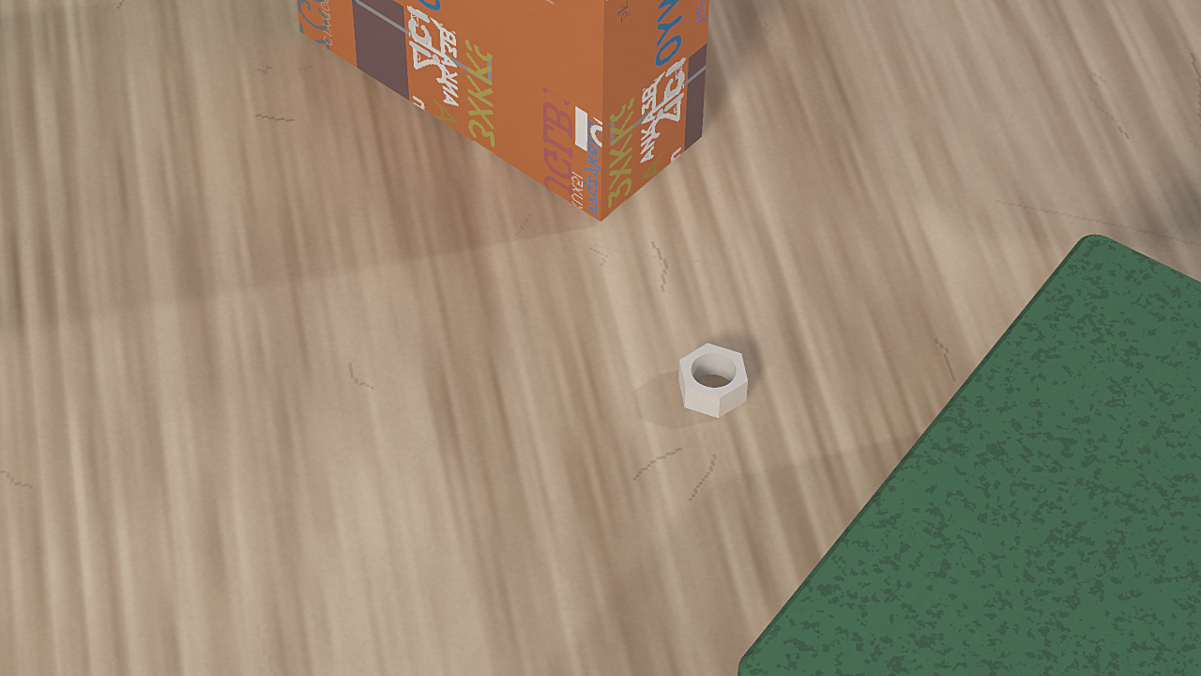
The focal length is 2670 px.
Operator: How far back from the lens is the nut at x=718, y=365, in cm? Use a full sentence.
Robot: Measured from the camera, the nut at x=718, y=365 is 41.2 cm away.
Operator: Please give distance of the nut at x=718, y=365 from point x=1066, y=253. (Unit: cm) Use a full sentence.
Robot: As the crow flies, the nut at x=718, y=365 to point x=1066, y=253 is 6.3 cm.
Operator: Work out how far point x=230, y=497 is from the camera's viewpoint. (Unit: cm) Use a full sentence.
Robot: The depth at point x=230, y=497 is 39.7 cm.
